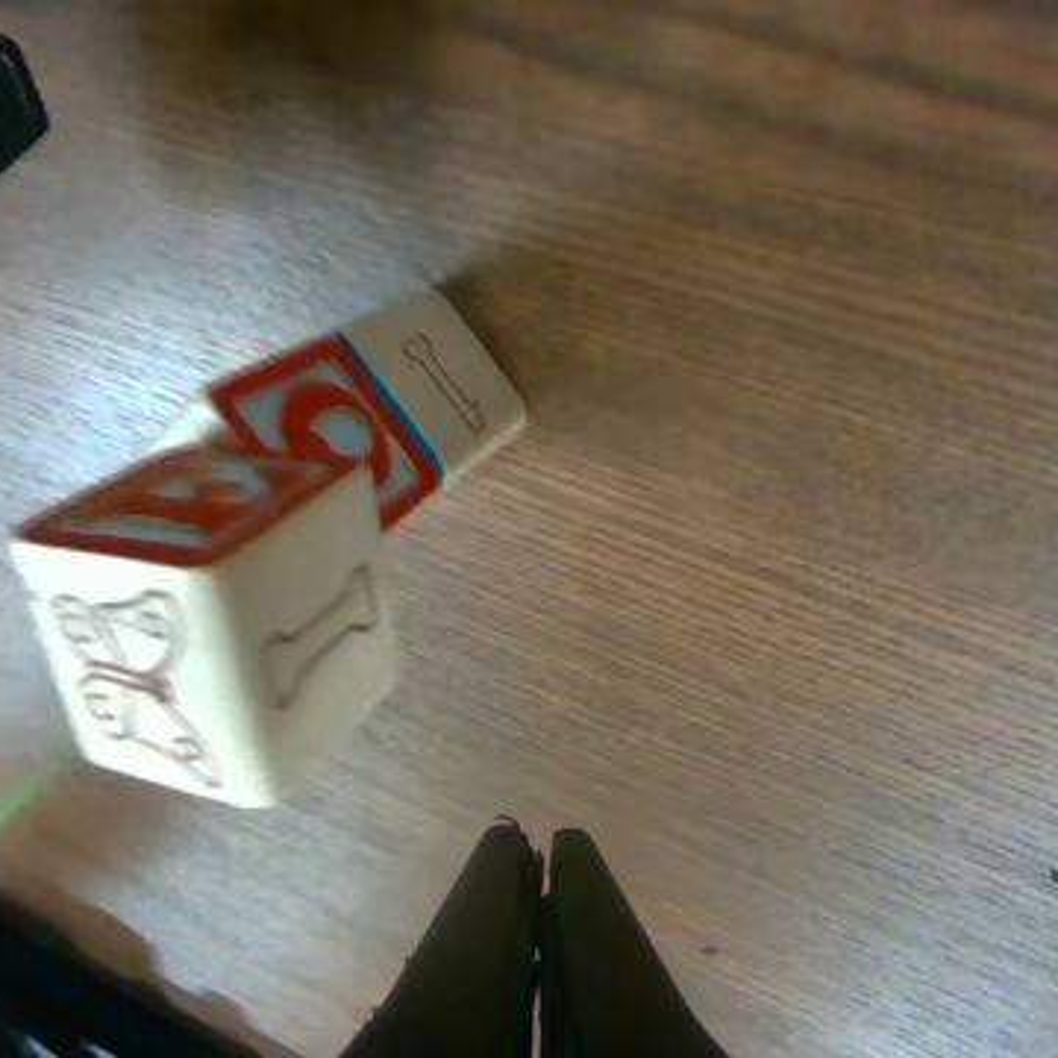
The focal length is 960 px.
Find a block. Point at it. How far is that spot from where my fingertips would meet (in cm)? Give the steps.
Where the fingertips would meet: pixel (530, 876), depth ≈ 9.5 cm
Block: pixel (204, 562), depth ≈ 10.3 cm
Forward = object depth - fingertip depth = 10.3 - 9.5 = 0.8 cm
Right of the fingertips ≈ -3.5 cm
Down from the fingertips ≈ -3.1 cm
Straight-line distance = sqrt(forward^2 + right^2 + down^2) = sqrt(0.8^2 + (-3.5)^2 + (-3.1)^2) = 4.7 cm
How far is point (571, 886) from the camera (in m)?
0.078
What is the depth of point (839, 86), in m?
0.133
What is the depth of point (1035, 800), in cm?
16.5
